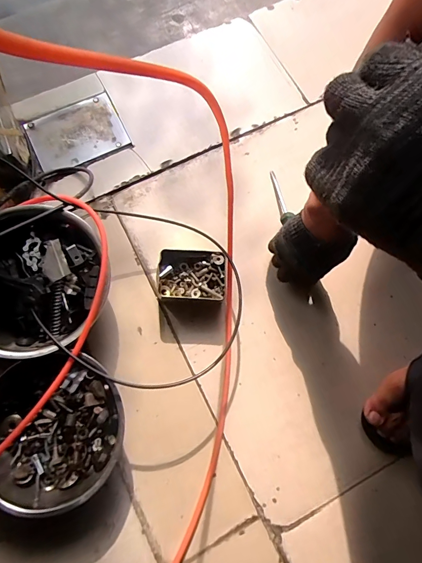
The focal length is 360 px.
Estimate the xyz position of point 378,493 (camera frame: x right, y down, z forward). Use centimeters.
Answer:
(24.7, 31.1, 58.8)

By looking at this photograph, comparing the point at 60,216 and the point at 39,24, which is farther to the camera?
the point at 39,24

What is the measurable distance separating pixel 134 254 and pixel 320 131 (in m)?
0.42

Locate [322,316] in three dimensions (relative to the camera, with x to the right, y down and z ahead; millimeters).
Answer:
(187, 56, 639)

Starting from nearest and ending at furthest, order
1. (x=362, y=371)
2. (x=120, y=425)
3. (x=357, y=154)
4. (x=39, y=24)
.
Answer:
(x=357, y=154) < (x=120, y=425) < (x=362, y=371) < (x=39, y=24)

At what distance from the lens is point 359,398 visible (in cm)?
60.8

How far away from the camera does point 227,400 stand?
0.59m

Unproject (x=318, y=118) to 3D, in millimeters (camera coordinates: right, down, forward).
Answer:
(209, -319, 696)

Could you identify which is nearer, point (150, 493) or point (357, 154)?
point (357, 154)

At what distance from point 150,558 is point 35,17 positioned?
3.472 feet

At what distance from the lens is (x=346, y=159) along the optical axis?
8.46 inches

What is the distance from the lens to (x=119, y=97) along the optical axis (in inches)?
28.21

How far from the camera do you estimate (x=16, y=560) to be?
0.53m

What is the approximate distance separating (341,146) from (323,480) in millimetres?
539

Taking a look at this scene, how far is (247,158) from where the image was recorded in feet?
2.24

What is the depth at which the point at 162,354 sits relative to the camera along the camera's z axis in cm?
60.0

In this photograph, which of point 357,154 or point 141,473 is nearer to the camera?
point 357,154

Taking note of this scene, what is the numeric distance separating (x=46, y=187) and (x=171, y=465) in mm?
512

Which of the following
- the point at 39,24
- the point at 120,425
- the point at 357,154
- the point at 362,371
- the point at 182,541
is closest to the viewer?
the point at 357,154

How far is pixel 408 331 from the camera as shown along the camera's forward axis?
634 mm

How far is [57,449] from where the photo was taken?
0.52 metres

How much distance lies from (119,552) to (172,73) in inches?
24.23

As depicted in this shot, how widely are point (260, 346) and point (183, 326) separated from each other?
0.433 feet
